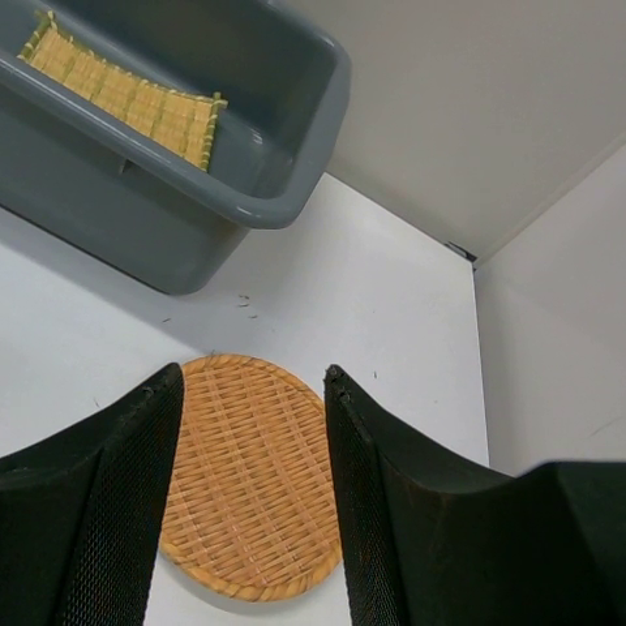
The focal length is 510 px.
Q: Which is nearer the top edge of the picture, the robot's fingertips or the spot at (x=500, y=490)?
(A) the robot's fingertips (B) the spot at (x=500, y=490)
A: A
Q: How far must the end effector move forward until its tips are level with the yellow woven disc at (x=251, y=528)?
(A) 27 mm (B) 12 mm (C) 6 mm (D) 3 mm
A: A
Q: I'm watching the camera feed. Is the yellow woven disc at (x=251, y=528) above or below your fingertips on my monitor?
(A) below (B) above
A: A
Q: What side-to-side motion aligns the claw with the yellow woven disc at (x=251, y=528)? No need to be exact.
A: left by 9 mm
